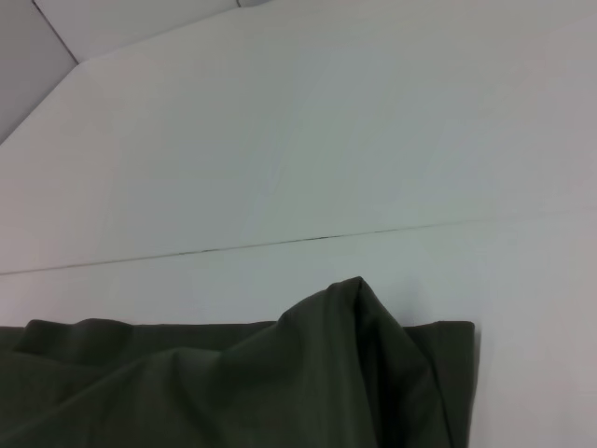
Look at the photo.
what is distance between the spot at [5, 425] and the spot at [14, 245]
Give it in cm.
29.5 centimetres
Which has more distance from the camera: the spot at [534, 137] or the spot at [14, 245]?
the spot at [14, 245]
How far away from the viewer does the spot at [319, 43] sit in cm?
73.3 centimetres
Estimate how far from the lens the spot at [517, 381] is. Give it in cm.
29.2 centimetres
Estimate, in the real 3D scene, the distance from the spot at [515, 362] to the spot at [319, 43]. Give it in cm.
53.9 centimetres
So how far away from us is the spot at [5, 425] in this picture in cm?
43.2 centimetres
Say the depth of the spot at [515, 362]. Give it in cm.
30.0 centimetres
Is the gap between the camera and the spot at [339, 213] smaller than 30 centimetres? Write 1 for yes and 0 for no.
0
